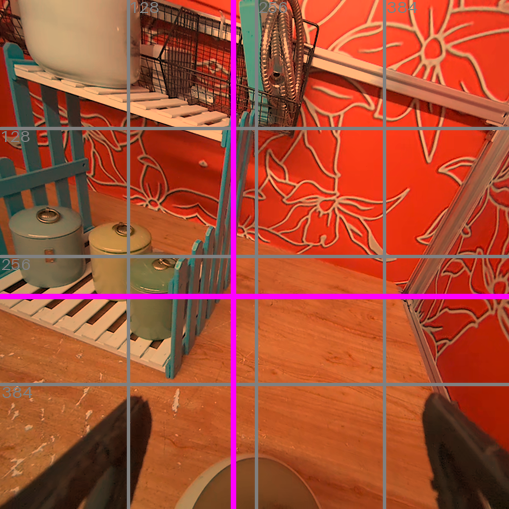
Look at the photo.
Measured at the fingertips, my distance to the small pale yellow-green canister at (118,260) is 0.372 metres.
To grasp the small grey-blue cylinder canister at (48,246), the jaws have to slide left.
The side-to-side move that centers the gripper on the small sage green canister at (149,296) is 0.166 metres to the left.
